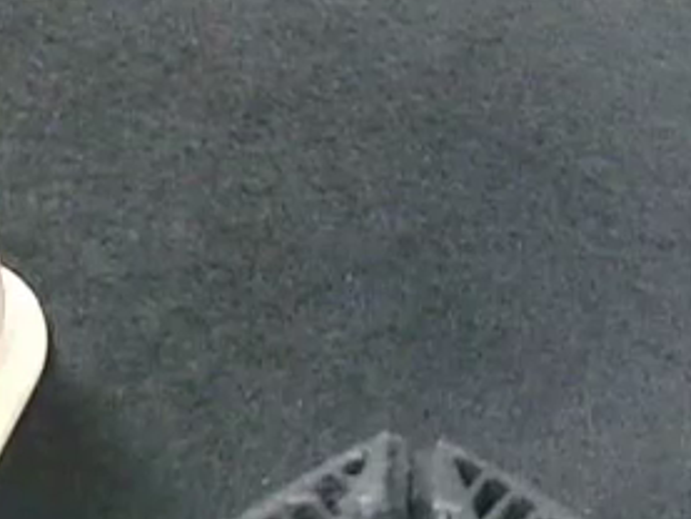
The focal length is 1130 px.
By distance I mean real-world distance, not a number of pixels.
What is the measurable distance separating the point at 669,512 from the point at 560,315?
44 mm

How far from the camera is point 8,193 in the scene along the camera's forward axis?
0.22 m

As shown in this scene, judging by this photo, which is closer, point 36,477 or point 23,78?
point 36,477

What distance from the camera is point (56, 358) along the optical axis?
0.687 feet

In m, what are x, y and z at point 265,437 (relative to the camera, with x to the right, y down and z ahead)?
(-0.014, 0.032, 0.205)

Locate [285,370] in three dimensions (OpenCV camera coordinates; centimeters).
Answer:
(-1.1, 2.1, 21.2)

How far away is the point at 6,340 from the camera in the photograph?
199mm

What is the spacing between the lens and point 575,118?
251 mm

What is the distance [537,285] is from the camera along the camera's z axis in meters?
0.23

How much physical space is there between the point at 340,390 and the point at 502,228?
50mm

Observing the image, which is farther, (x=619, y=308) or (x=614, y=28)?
(x=614, y=28)

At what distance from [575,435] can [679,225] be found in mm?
58

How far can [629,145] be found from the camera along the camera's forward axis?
0.25 m

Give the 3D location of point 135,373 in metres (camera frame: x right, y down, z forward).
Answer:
(-0.037, 0.020, 0.210)

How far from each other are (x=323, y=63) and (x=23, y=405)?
3.80 inches

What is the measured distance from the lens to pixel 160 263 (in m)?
0.22

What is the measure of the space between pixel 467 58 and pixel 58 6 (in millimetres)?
88

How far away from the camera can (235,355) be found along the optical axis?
21.3 centimetres

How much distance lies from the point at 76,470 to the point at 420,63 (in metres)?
0.11

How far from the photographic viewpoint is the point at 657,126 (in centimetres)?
25.3

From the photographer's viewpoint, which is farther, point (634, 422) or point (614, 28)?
point (614, 28)
